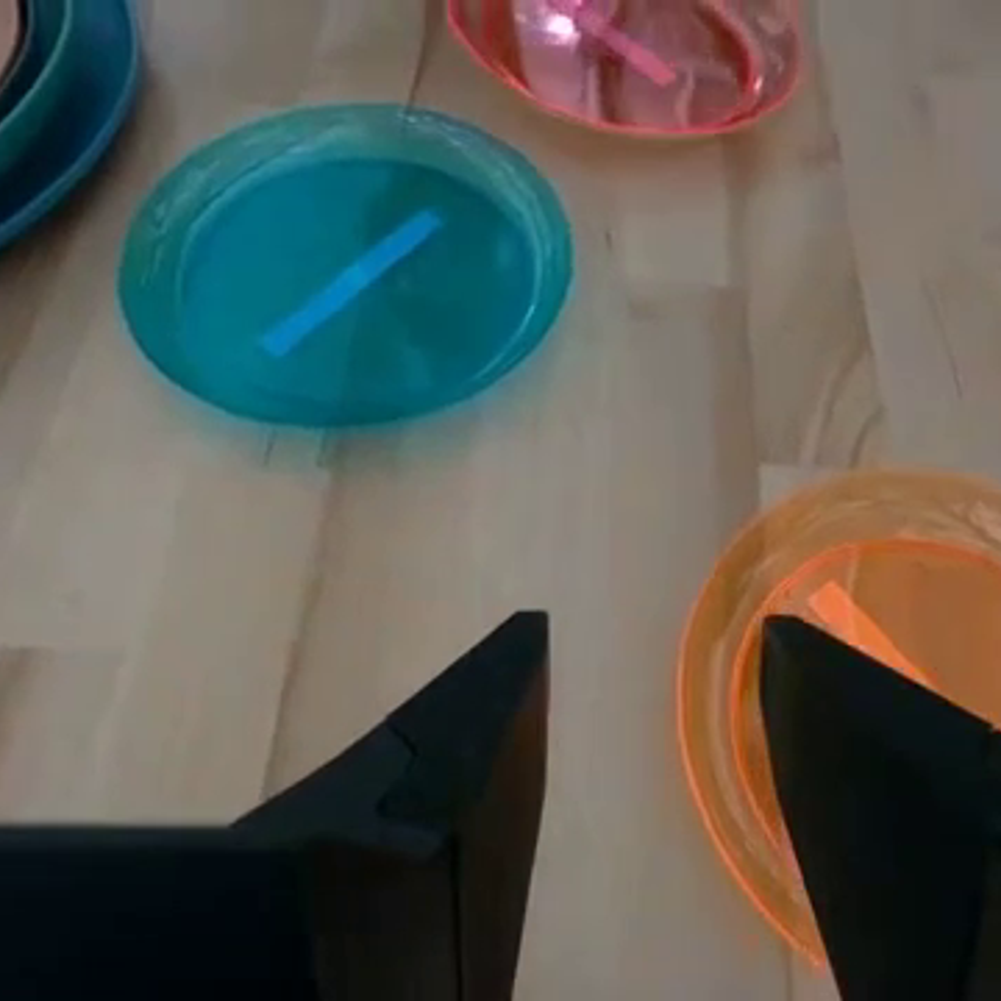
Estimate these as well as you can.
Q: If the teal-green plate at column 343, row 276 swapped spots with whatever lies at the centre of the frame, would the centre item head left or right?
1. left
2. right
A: 1
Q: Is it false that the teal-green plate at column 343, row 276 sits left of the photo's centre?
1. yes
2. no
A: 2
